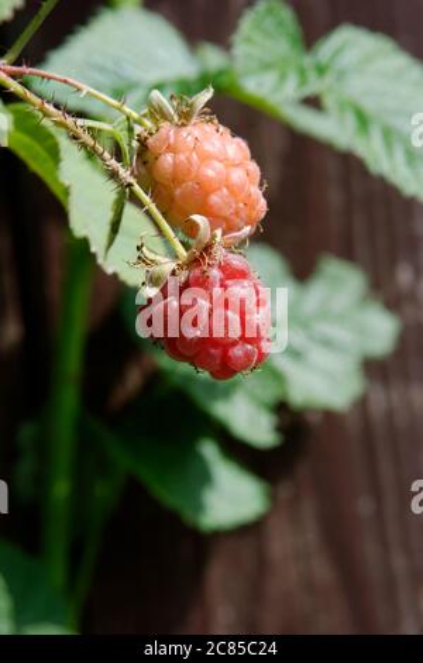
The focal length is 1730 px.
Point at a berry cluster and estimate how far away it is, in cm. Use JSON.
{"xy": [207, 270], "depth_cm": 23.5}
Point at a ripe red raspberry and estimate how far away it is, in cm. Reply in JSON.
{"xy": [212, 316], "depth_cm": 23.4}
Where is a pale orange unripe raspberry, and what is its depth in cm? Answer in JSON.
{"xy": [202, 177], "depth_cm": 23.9}
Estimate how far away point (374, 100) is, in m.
0.336
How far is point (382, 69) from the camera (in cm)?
34.2
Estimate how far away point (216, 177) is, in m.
0.239
